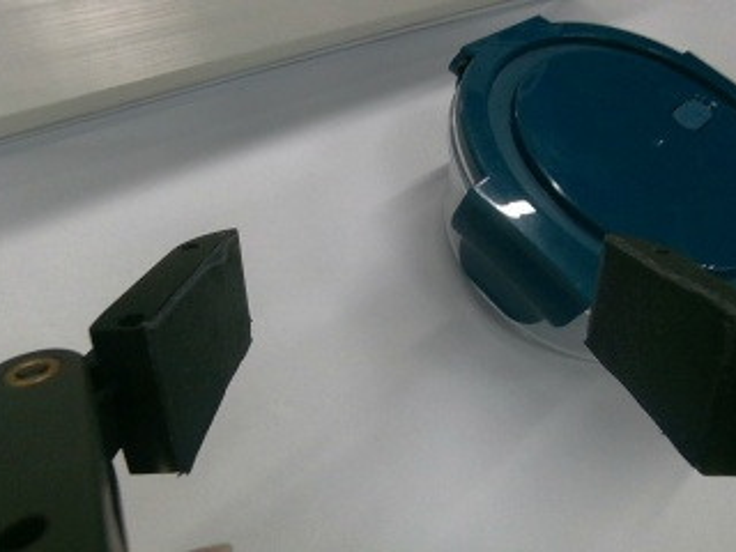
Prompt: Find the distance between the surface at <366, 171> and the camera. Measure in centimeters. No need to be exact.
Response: The distance from the camera to the surface at <366, 171> is 24 centimeters.

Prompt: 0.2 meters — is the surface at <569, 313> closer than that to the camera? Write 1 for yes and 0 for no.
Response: 1

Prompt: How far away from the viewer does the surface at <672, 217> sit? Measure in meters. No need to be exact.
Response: The distance from the camera to the surface at <672, 217> is 0.16 meters.

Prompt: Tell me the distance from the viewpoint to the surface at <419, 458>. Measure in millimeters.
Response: The surface at <419, 458> sits 173 millimeters from the camera.

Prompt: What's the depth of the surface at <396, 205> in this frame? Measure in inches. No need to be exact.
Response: The distance from the camera to the surface at <396, 205> is 9 inches.

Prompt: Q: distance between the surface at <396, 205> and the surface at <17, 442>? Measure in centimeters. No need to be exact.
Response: Straight-line distance, the surface at <396, 205> to the surface at <17, 442>: 19 centimeters.

